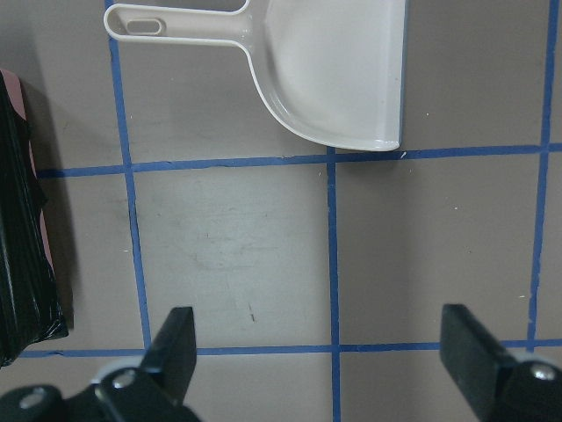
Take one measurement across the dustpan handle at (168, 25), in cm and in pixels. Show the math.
Physical size ≈ 13.2 cm
Endpoints: (105, 27), (250, 23)
Size in the image = √((250 − 105)² + (27 − 23)²) = 145 px
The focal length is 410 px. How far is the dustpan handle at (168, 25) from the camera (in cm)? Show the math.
Distance = focal length × physical size / size in the image = 410 × 13.2 / 145 = 37.3 cm
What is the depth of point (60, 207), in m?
0.494
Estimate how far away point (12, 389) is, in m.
0.544
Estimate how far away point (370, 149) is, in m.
0.436
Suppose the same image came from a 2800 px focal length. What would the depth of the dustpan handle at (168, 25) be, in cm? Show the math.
Distance = focal length × physical size / size in the image = 2800 × 13.2 / 145 = 254.9 cm
